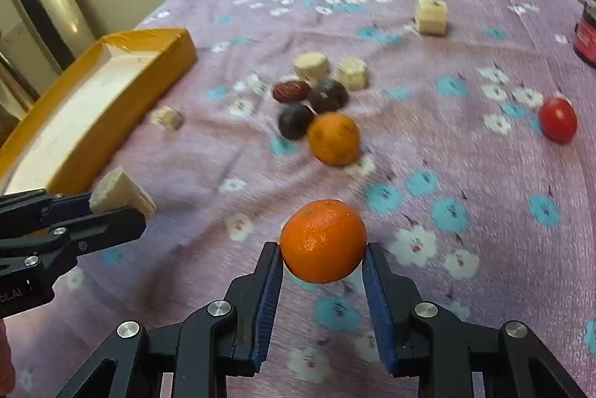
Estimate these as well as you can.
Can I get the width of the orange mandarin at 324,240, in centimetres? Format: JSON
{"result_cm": 3.3}
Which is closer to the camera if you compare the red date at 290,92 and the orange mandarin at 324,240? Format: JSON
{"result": "orange mandarin"}
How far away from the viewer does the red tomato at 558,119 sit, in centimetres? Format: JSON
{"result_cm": 15.7}
